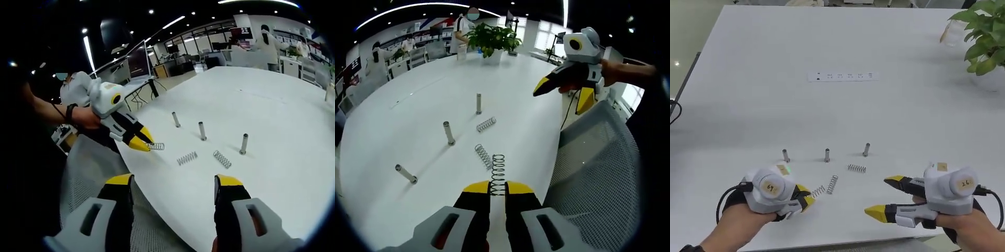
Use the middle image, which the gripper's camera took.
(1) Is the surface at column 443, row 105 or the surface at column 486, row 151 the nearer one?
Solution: the surface at column 486, row 151
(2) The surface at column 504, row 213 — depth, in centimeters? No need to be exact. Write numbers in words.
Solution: fourteen centimetres
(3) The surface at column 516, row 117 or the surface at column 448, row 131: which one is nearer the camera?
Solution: the surface at column 448, row 131
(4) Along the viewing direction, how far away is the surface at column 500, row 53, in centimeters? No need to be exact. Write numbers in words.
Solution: sixty-five centimetres
